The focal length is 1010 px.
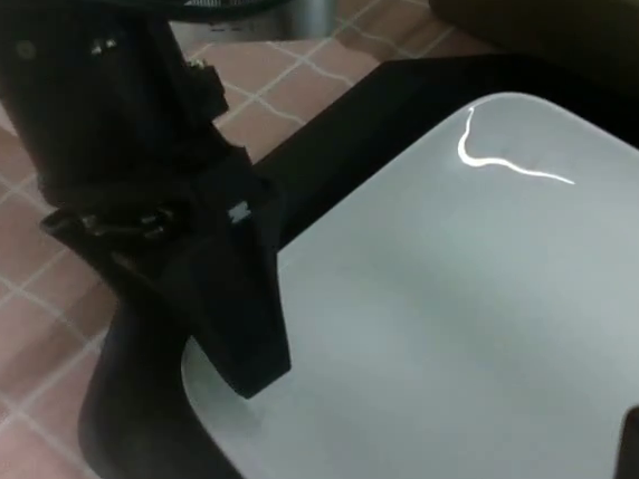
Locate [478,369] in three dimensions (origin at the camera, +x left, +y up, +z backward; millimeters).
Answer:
(-67, -55, -428)

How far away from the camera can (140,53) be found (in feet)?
1.006

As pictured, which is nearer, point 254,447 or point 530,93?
point 254,447

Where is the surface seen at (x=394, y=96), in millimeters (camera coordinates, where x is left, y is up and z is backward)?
(-37, 70, -491)

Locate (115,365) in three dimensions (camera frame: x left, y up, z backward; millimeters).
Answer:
(82, -51, -407)

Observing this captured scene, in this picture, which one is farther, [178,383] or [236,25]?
[178,383]

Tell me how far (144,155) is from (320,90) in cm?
22.7

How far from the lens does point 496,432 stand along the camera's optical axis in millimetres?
410

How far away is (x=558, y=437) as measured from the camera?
40.9 cm

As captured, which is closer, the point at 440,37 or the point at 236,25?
the point at 236,25

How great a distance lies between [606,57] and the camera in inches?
19.93

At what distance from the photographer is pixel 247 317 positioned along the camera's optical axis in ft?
1.153

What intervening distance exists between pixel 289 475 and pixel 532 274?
0.480 ft

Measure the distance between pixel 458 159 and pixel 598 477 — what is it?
164 millimetres

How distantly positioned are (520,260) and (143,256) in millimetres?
201

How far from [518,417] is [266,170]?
0.512 feet

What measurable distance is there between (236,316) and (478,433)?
123 mm

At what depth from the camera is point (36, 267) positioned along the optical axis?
46.2cm

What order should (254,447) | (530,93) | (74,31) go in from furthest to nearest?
(530,93)
(254,447)
(74,31)

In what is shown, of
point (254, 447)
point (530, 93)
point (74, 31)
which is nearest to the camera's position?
point (74, 31)

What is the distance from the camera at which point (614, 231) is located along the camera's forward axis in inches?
18.58

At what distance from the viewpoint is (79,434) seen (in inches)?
15.85

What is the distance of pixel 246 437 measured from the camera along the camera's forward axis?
1.316ft
